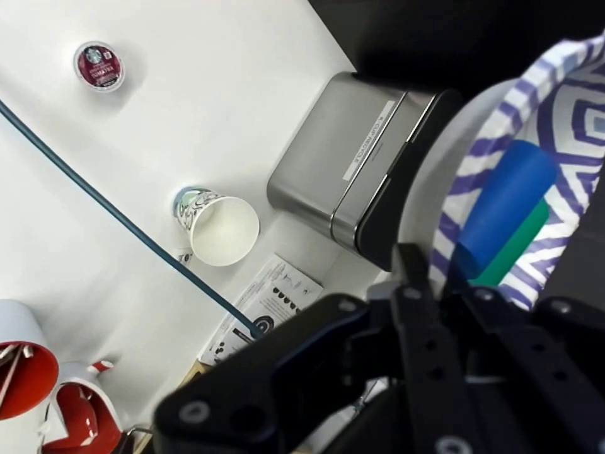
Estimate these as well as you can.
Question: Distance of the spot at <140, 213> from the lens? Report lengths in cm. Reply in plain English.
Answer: From the viewpoint of this photo, the spot at <140, 213> is 61.2 centimeters away.

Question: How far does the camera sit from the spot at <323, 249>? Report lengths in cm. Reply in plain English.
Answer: The photo places the spot at <323, 249> at a depth of 81.3 centimeters.

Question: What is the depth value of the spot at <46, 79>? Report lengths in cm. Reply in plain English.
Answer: In this image, the depth of the spot at <46, 79> is roughly 51.2 centimeters.

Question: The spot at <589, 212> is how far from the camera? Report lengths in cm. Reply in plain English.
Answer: The distance between the lens and the spot at <589, 212> is 61.6 centimeters.

